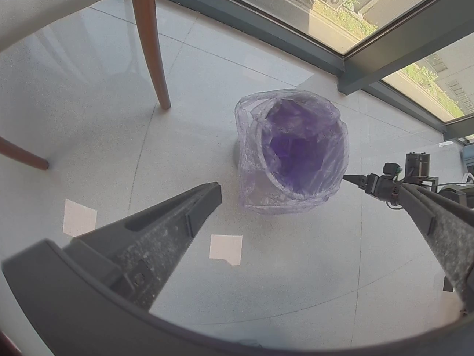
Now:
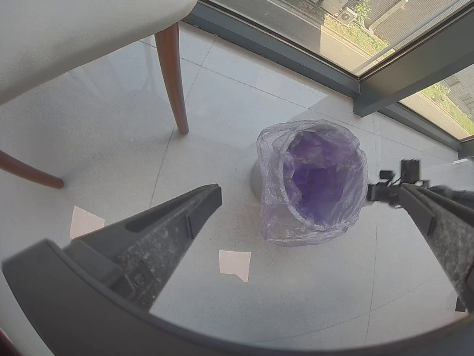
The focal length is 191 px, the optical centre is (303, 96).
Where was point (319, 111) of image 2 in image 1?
[303, 88]
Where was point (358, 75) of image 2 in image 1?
[342, 53]
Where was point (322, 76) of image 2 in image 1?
[306, 54]
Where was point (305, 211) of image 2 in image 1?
[285, 180]
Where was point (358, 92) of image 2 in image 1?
[343, 70]
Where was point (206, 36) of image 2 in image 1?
[189, 14]
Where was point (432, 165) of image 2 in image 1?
[419, 147]
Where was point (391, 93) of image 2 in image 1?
[374, 70]
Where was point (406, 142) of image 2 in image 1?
[393, 123]
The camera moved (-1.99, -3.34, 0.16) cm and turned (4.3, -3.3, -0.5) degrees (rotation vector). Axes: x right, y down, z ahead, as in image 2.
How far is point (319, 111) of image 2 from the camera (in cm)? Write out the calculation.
Same point in image 1: (303, 88)
Lens distortion: small
Corrected for the turn = (303, 88) rotated by (-4.3, 3.3, 0.5) degrees = (314, 102)
Parallax in y = 102 − 111 = -9 px, too small to triangulate
Depth by eye ≈ 73.4 cm
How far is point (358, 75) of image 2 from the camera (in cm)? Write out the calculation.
Same point in image 1: (342, 53)
Lens distortion: small
Corrected for the turn = (342, 53) rotated by (-4.3, 3.3, 0.5) degrees = (353, 68)
Parallax in y = 68 − 75 = -7 px, too small to triangulate
Depth by eye ≈ 86.3 cm
